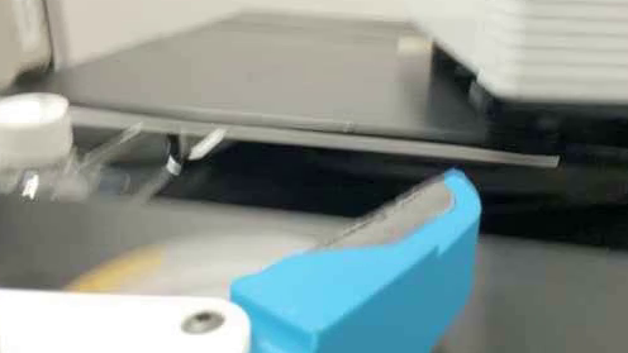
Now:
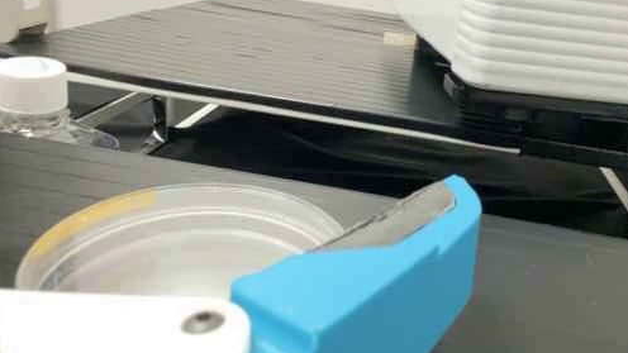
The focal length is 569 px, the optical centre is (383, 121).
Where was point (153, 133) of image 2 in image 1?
[167, 164]
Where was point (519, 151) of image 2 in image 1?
[558, 159]
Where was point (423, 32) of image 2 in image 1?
[440, 36]
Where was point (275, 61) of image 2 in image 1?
[287, 79]
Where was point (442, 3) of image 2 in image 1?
[461, 6]
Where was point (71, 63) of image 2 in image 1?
[76, 98]
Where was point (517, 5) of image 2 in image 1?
[548, 4]
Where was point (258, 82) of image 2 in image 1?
[271, 105]
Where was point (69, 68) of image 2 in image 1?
[73, 104]
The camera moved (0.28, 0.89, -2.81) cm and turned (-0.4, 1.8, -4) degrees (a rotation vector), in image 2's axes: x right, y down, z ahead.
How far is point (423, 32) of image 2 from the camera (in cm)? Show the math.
In image 1: (440, 36)
Lens distortion: small
Without the rotation = (440, 36) rotated by (0.4, -1.8, 4) degrees = (428, 36)
Disparity in x = 428 - 423 = 5 px, too small to triangulate
Depth by eye ≈ 46.6 cm
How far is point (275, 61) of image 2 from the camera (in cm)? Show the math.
In image 1: (287, 79)
Lens distortion: small
Without the rotation = (287, 79) rotated by (0.4, -1.8, 4) degrees = (272, 67)
Disparity in y = 67 - 61 = 6 px, too small to triangulate
Depth by eye ≈ 50.9 cm
